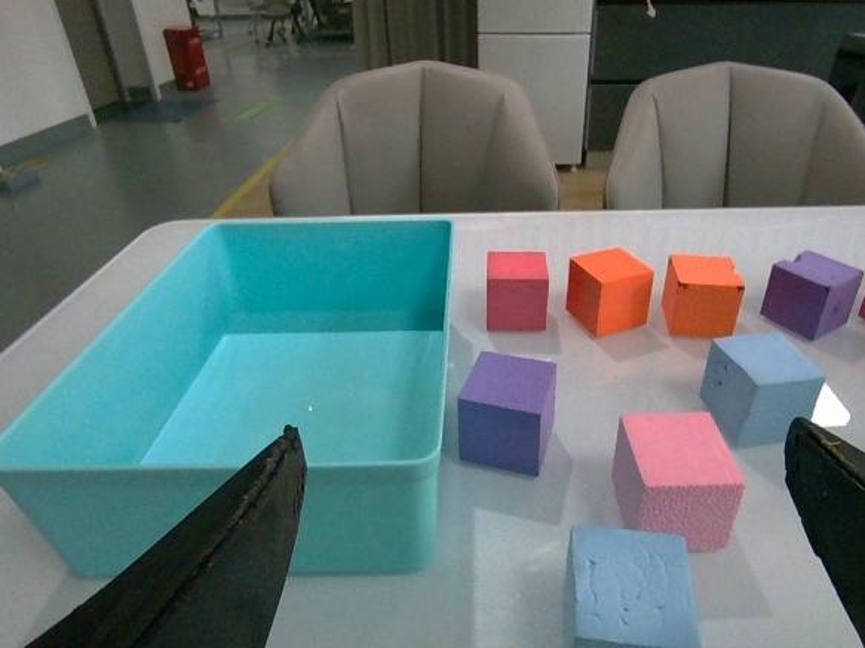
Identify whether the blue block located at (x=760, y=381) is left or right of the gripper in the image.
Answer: right
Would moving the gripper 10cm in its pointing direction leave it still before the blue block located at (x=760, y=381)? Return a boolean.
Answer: true
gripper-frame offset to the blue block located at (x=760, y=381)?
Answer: right by 19.2cm, down by 18.6cm, forward by 25.1cm
